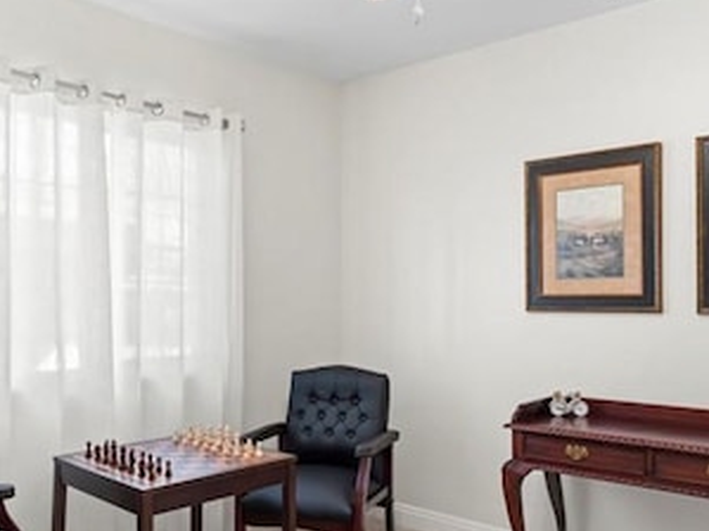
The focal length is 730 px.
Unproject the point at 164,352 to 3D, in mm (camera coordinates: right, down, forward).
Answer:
(-894, 412, 3401)

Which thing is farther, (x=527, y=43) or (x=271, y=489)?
(x=527, y=43)

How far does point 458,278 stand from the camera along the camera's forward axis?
154 inches

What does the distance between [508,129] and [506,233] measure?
0.53 m

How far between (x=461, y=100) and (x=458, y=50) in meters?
0.26

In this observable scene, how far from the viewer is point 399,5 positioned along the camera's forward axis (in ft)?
11.0

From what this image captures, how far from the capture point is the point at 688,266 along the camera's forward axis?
3.14 m

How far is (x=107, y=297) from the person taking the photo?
3.10 metres

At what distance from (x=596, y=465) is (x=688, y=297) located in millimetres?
865

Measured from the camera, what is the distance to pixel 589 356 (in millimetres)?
3416

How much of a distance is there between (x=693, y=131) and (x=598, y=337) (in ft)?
3.22

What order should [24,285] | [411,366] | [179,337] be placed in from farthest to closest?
[411,366]
[179,337]
[24,285]

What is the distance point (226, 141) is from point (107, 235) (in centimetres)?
86

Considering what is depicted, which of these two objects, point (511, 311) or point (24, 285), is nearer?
point (24, 285)

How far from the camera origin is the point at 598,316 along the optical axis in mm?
3396

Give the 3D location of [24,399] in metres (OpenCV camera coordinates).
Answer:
(-1.33, 0.54, 2.90)

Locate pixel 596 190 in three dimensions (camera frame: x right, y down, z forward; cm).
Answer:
(112, -34, 342)

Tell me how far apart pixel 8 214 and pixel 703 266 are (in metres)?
2.81

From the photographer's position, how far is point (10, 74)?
9.38ft

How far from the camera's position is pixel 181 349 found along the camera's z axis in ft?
11.3

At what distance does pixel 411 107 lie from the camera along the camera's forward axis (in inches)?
164

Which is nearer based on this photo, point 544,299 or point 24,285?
point 24,285

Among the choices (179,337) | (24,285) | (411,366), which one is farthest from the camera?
(411,366)
